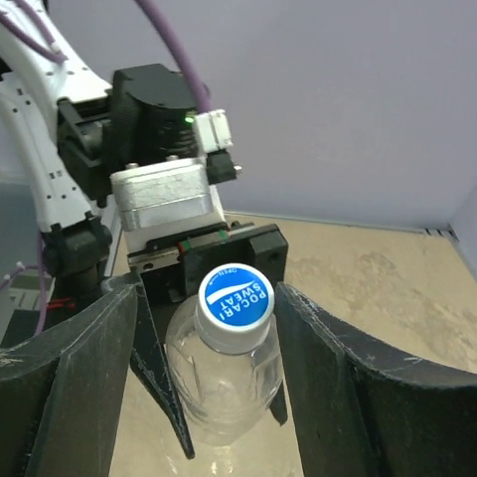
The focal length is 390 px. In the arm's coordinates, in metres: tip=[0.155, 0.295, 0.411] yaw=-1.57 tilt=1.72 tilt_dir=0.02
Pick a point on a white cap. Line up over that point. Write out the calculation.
White cap: pixel (236, 295)
Spot straight below the gripper: (203, 291)
Offset right in the image ≈ 0.011 m
Offset up in the image ≈ -0.005 m
Image right, in the arm's axes = (cos(yaw), sin(yaw)) = (cos(-1.57), sin(-1.57)) = (0.001, -1.000)
Image up, in the arm's axes = (-sin(yaw), cos(yaw)) = (1.000, 0.001)
Move = offset right × image right + offset up × image up = 0.011 × (0.001, -1.000) + (-0.005) × (1.000, 0.001) = (-0.005, -0.011) m
Goal = tip + move = (0.155, 0.295) + (-0.005, -0.011) = (0.150, 0.284) m
Length of the move = √((-0.005)² + (-0.011)²) = 0.012 m
Lined up before moving (within 0.02 m)? 0.012 < 0.02, so yes
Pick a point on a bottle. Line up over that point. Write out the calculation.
Bottle: pixel (223, 343)
Spot straight below the gripper: (203, 291)
Offset right in the image ≈ 0.008 m
Offset up in the image ≈ -0.016 m
Image right, in the arm's axes = (cos(yaw), sin(yaw)) = (cos(-1.57), sin(-1.57)) = (0.001, -1.000)
Image up, in the arm's axes = (-sin(yaw), cos(yaw)) = (1.000, 0.001)
Move = offset right × image right + offset up × image up = 0.008 × (0.001, -1.000) + (-0.016) × (1.000, 0.001) = (-0.016, -0.008) m
Goal = tip + move = (0.155, 0.295) + (-0.016, -0.008) = (0.139, 0.287) m
Length of the move = √((-0.016)² + (-0.008)²) = 0.018 m
Lined up before moving (within 0.02 m)? 0.018 < 0.02, so yes
